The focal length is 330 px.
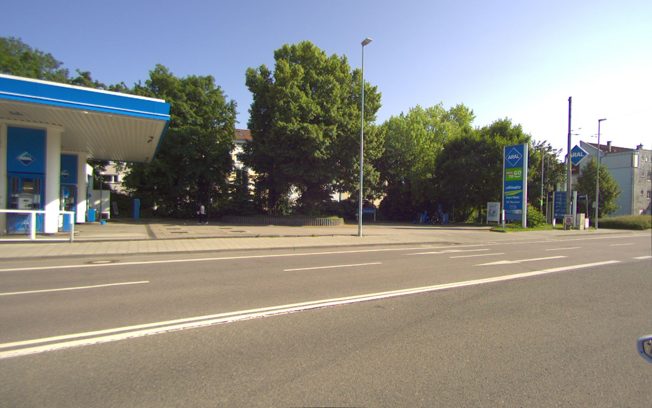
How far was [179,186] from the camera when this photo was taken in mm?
33973

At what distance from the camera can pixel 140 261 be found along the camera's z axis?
889 centimetres

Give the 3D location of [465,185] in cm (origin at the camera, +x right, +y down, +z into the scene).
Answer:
(1505, -218, 3663)

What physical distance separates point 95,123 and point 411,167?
110 feet

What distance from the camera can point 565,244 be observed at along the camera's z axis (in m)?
15.3

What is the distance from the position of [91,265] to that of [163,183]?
2878 cm

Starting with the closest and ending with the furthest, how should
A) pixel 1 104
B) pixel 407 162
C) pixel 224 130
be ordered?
pixel 1 104, pixel 224 130, pixel 407 162

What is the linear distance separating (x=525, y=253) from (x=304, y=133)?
18.3 metres

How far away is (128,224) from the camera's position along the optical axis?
20962mm

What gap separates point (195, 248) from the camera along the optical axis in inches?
465

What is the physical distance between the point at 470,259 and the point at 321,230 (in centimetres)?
1047

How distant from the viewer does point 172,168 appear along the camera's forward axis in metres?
35.4

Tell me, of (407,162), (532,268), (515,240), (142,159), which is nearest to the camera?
(532,268)

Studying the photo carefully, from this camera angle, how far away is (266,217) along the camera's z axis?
29682 mm

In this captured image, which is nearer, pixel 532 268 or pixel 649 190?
pixel 532 268

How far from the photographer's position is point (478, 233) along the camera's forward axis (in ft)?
69.1

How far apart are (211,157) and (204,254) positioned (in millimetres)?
26546

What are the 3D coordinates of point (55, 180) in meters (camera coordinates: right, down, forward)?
(-12.22, -1.12, 14.93)

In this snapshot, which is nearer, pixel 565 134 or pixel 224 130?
pixel 565 134

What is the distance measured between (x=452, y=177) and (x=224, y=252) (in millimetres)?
30665

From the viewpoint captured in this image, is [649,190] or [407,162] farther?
[649,190]

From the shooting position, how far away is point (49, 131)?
1468cm

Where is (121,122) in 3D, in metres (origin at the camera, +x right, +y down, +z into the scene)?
(-9.26, -3.59, 14.98)
